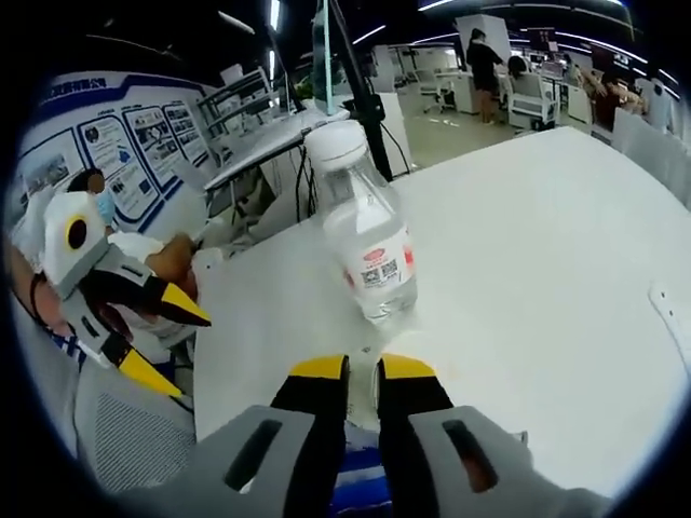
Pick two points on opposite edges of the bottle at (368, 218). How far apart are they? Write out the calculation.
Real size: about 4.7 cm
Edge pixels: (324, 232), (398, 209)
Apparent size = sqrt((398 - 324)^2 + (232 - 209)^2) = 77 px
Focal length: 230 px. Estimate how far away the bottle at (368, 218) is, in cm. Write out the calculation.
Depth = focal length * real size / apparent size = 230 * 4.7 / 77 = 14.0 cm
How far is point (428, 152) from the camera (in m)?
2.195
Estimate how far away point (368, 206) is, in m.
0.127
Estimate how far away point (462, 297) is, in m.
0.207
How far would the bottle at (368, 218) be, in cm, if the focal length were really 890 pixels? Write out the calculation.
Depth = focal length * real size / apparent size = 890 * 4.7 / 77 = 54.3 cm
